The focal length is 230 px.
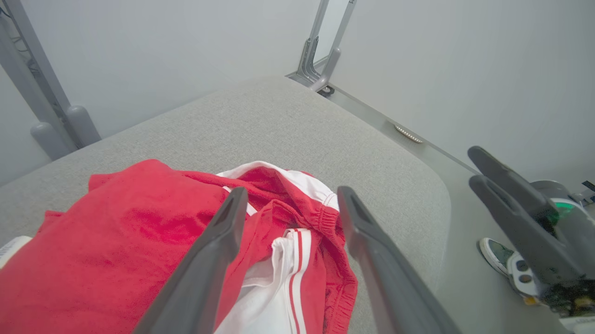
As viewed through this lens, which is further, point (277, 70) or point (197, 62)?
point (277, 70)

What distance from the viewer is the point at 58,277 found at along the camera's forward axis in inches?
5.99

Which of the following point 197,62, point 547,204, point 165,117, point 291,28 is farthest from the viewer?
point 291,28

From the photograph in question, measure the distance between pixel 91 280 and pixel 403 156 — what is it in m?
0.48

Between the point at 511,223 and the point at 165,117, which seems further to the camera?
the point at 165,117

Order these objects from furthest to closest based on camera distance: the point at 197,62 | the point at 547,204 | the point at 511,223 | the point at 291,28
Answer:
the point at 291,28, the point at 197,62, the point at 547,204, the point at 511,223

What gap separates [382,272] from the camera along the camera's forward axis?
0.06 metres

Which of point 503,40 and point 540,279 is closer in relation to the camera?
point 540,279

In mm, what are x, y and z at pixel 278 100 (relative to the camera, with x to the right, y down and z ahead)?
(-36, -127, 486)

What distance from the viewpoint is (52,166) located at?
11.02 inches

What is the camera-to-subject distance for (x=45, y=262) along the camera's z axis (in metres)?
0.16

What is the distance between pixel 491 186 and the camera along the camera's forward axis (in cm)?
13.4

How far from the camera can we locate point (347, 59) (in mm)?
1080

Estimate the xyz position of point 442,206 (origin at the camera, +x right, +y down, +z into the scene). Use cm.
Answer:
(25.8, 7.9, 39.9)

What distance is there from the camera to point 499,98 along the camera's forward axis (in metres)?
0.81

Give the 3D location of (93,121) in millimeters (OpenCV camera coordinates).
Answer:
(-495, -97, 551)

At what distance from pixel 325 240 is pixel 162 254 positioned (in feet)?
0.45

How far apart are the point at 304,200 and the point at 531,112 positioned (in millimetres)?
1013

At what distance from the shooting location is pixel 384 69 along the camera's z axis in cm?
99.8

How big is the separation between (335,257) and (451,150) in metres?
1.02

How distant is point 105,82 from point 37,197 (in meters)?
0.39

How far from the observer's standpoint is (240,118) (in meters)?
0.41

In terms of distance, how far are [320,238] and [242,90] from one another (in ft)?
1.24
